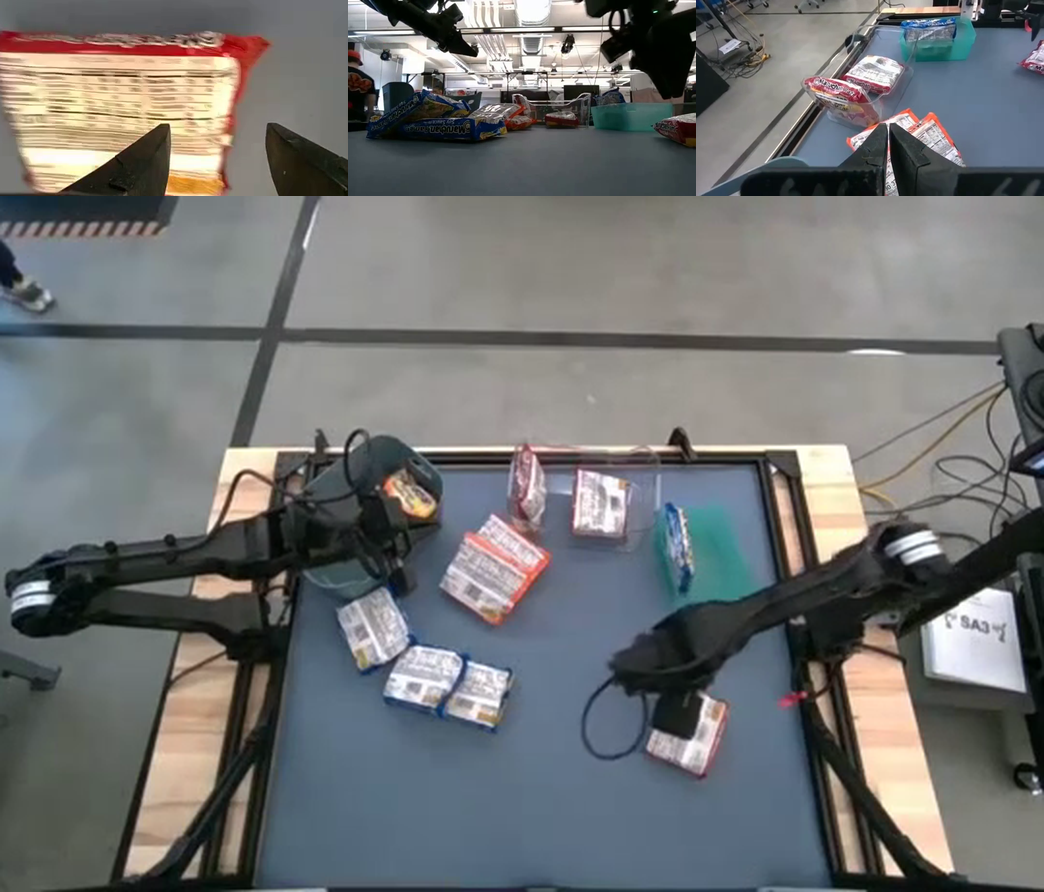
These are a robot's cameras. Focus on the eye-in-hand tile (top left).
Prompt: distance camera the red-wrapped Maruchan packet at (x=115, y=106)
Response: 0.138 m

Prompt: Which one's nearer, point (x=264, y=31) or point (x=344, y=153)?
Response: point (x=264, y=31)

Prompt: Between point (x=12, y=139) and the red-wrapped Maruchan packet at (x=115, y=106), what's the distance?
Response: 0.101 m

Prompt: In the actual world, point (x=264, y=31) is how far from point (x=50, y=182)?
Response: 0.149 m

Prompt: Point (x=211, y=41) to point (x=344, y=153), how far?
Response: 0.140 m

